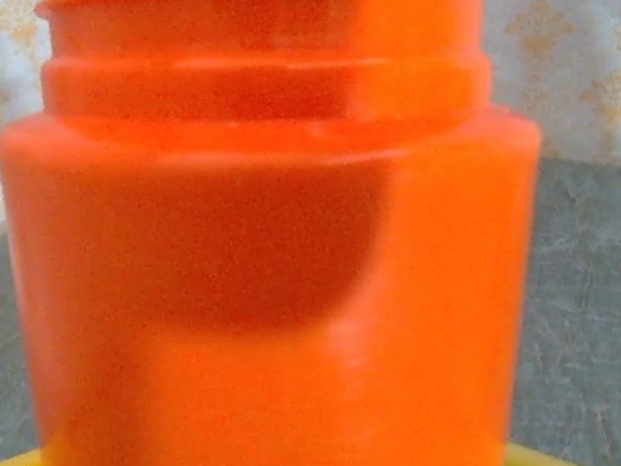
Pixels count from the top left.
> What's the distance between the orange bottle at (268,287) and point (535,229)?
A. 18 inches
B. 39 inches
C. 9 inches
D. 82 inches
A
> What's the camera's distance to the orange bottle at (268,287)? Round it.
2 inches.
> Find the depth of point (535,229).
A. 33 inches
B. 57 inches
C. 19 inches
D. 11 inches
C
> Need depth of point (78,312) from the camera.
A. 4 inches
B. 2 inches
B
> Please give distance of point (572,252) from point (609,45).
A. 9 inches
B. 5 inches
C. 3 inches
A
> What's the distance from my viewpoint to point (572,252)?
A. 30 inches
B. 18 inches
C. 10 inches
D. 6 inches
B
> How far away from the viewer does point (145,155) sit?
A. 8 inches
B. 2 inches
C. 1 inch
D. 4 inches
B
